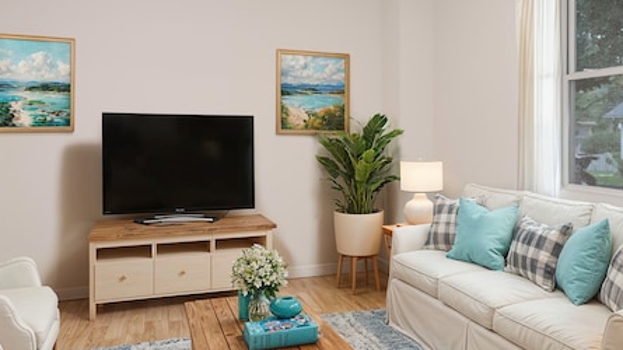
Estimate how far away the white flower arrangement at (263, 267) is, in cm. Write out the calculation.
Opposite edges: (231, 271), (288, 271)
True size ≈ 26.5 cm
Size in pixels = 288 - 231 = 57 px
Focal length ≈ 540 px
Depth = focal length * true size / size in pixels = 540 * 26.5 / 57 = 251.1 cm
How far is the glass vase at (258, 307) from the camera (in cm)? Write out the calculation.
Opposite edges: (260, 293), (260, 320)
True size ≈ 12.7 cm
Size in pixels = 320 - 293 = 27 px
Depth = focal length * true size / size in pixels = 540 * 12.7 / 27 = 254.0 cm
